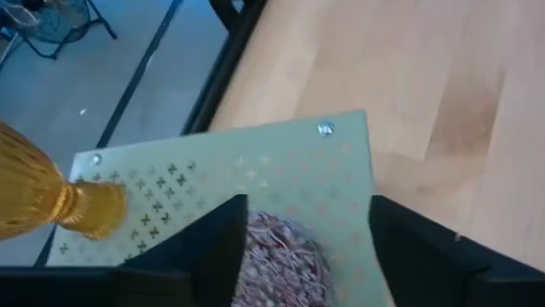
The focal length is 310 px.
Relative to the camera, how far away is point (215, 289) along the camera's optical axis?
7.2cm

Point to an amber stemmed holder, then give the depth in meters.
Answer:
(18, 189), 0.144 meters

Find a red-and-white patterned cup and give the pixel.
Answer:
(281, 260)

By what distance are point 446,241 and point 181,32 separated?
1903 millimetres

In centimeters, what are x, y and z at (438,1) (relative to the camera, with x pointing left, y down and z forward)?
(-18.2, -16.7, 33.2)

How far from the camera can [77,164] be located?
8.93 inches

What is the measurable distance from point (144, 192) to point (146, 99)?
1.599 m

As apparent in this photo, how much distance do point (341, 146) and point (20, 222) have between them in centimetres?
16.4

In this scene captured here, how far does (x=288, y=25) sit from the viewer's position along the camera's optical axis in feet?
1.287

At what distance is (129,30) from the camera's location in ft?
6.283

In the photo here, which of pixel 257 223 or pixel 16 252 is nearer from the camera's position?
pixel 257 223

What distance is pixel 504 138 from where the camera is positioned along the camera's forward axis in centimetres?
26.5

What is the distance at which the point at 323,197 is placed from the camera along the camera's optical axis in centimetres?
16.2

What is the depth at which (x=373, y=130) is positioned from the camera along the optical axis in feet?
1.010

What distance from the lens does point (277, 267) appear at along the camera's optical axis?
0.152 m

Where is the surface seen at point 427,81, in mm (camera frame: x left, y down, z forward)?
(-156, -72, 306)

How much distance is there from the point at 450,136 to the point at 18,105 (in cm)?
253.3

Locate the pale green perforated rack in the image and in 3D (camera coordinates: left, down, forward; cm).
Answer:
(256, 174), at (0.9, 1.2, 17.8)

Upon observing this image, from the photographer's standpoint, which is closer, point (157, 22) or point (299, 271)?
point (299, 271)

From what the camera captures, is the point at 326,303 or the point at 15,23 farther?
the point at 15,23
